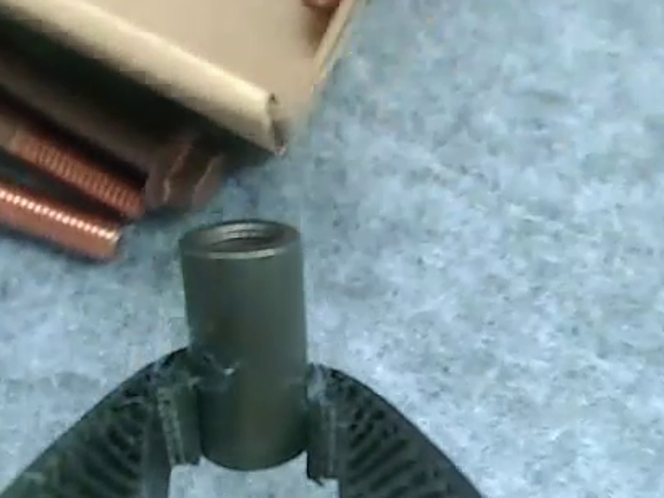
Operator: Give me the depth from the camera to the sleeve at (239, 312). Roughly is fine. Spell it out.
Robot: four inches
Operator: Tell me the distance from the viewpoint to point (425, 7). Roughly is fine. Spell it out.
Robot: six inches
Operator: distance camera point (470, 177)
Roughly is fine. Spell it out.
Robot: six inches
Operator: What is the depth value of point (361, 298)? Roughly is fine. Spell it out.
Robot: six inches
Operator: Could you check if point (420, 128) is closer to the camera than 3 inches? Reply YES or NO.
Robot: NO
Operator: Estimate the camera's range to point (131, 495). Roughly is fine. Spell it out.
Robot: three inches
